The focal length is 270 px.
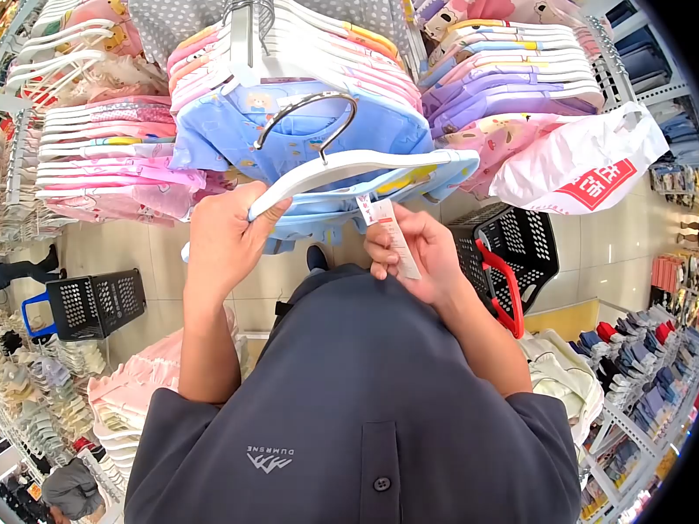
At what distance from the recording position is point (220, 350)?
26.3cm

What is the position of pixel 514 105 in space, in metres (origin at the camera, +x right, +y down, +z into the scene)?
(0.284, -0.252, 0.327)

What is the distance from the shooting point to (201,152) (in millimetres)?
469

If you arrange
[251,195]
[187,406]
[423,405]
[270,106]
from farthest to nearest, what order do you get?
[270,106]
[187,406]
[251,195]
[423,405]

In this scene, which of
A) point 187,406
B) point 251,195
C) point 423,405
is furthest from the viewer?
point 187,406

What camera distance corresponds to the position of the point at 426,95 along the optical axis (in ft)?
1.53

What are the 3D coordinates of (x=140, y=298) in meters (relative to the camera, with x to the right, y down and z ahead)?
(-1.298, 0.241, 1.300)

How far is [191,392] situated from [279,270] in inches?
43.80

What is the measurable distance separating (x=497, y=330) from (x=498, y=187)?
1.036 feet

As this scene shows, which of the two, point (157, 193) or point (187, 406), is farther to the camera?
point (157, 193)

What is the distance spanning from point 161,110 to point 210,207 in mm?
450

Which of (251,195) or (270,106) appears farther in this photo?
(270,106)

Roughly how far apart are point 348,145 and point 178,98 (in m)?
0.31

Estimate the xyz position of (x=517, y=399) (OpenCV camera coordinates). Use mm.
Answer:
(238, 185, 281)

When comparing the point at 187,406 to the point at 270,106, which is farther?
the point at 270,106

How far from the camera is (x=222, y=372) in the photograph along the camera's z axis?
0.27 metres

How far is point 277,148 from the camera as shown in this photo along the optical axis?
18.27 inches

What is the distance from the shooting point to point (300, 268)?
1.34 m

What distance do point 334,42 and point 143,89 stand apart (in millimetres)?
520

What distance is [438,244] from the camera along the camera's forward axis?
0.927 feet

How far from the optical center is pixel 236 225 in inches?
8.44

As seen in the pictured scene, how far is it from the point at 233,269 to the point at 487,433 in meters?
0.26

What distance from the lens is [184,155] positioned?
45.6 cm
